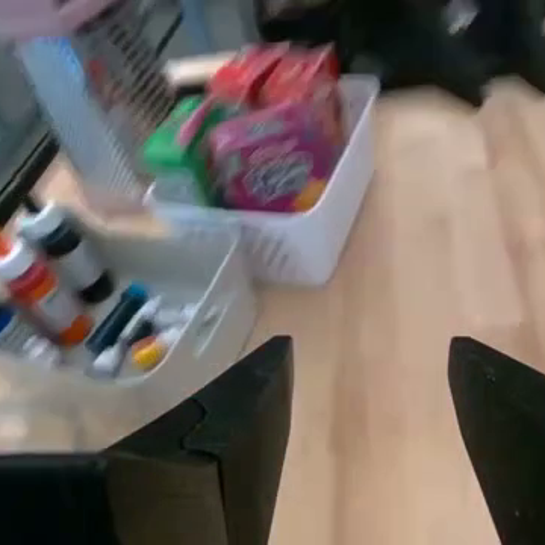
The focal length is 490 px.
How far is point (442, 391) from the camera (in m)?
0.328
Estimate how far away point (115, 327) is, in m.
0.389
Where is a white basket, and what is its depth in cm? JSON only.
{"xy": [292, 241], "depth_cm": 36.0}
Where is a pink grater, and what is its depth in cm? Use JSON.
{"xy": [85, 52], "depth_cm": 43.1}
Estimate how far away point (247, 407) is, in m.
0.072
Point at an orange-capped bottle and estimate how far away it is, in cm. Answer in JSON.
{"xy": [11, 259], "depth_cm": 34.2}
